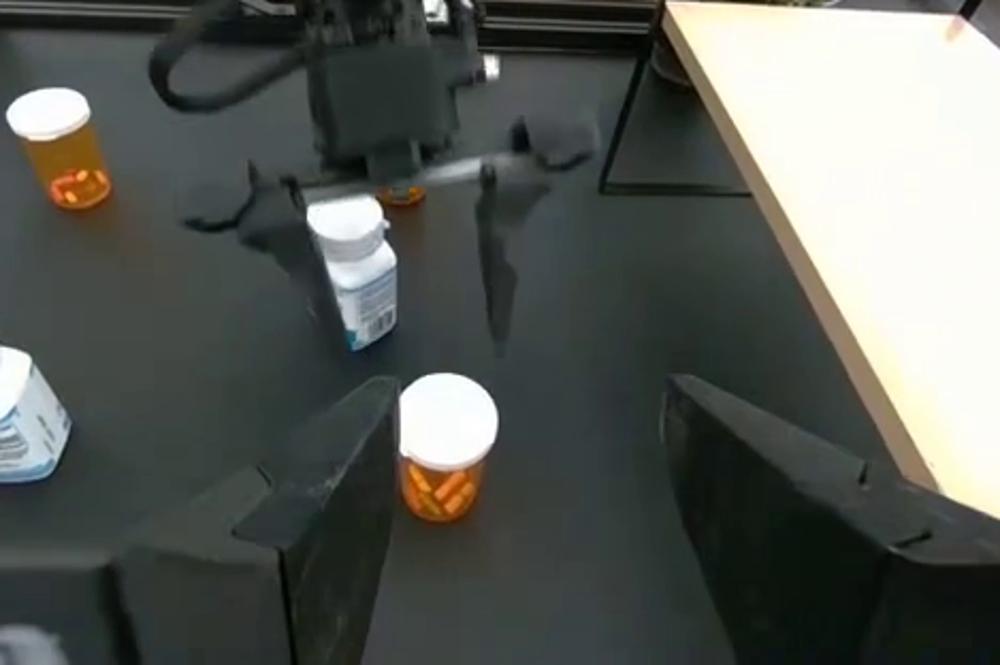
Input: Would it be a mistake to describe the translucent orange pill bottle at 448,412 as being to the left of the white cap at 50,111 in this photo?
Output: yes
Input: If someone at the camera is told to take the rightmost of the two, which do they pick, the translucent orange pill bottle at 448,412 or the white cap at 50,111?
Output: the translucent orange pill bottle
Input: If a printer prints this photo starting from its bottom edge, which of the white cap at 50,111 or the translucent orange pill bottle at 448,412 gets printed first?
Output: the translucent orange pill bottle
